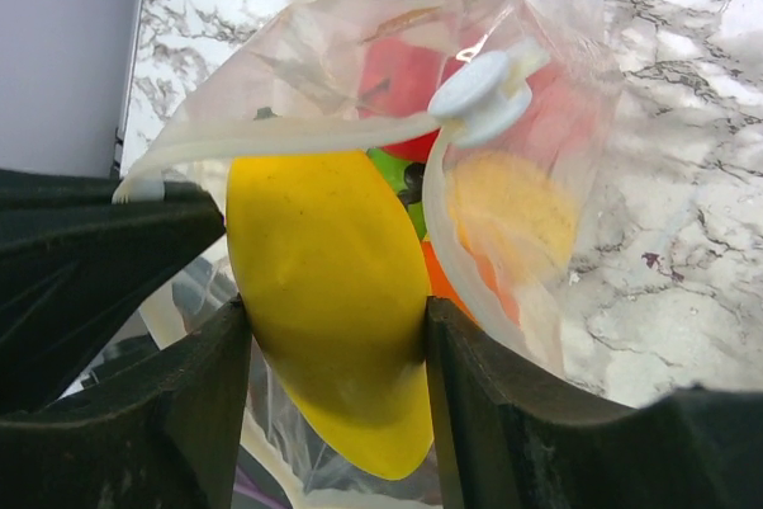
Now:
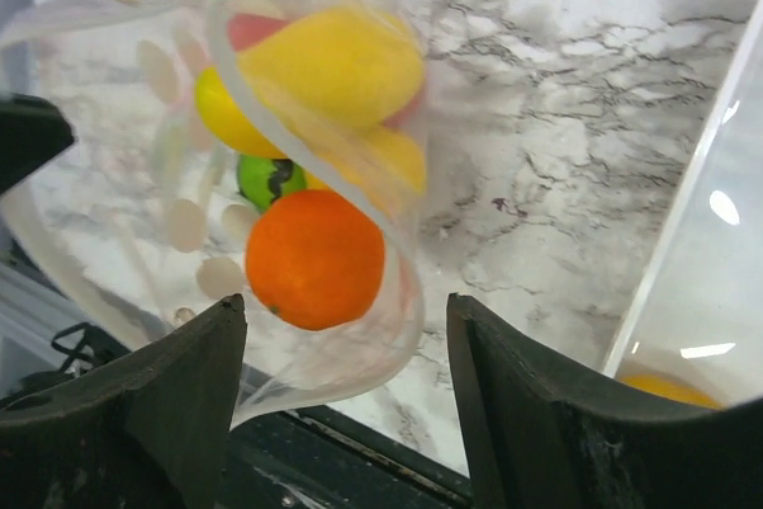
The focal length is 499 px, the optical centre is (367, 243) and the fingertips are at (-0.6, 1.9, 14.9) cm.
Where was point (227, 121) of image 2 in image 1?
[368, 184]
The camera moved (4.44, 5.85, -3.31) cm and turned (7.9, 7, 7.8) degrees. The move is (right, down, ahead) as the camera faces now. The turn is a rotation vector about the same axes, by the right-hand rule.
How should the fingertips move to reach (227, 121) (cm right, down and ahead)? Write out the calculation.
In image 1: (368, 184)
Lens distortion: small
Corrected for the turn = (368, 184) rotated by (-7.9, -7, -7.8) degrees = (304, 257)
Shift in y = 257 − 121 = 136 px
Pixels from centre = 257 − 243 = 14 px
Depth = (focal length × move down − pixels from centre × move ahead) / shift = (499 × 5.85 − 14 × (-3.31)) / 136 = (2919.15 − (-46.34)) / 136 = 2965.49 / 136 = 21.8 cm
Right of the camera = (x − centre x) × depth / focal length = (227 − 367) × 21.8 / 499 = -6.1 cm
Down from the camera = (y − centre y) × depth / focal length = (121 − 243) × 21.8 / 499 = -5.3 cm
From the fingertips = (right, down, depth) − fingertips = (-6.1, -5.3, 21.8) − (-0.6, 1.9, 14.9) = (-5.5, -7.2, 6.9) cm
Between the fingers? no
